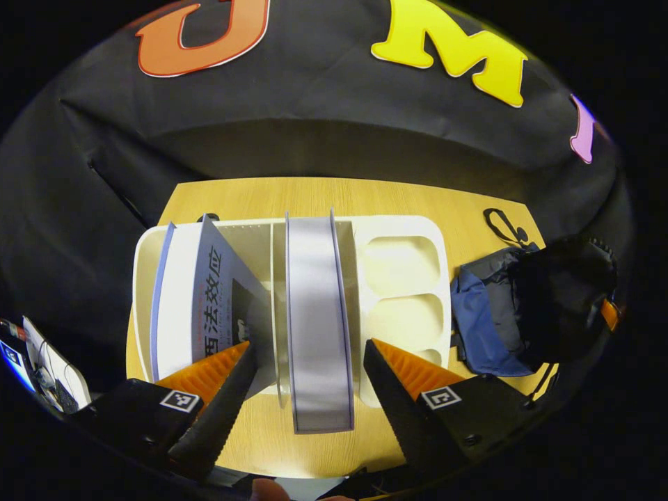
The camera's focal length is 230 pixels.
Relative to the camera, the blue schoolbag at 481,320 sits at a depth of 34.5 centimetres.
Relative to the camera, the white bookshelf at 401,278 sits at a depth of 20.4 centimetres.
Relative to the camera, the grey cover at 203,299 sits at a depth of 11.7 centimetres.
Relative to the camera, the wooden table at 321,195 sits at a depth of 47.0 centimetres.
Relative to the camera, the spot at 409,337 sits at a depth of 18.9 centimetres.
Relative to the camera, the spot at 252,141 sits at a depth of 37.6 centimetres.
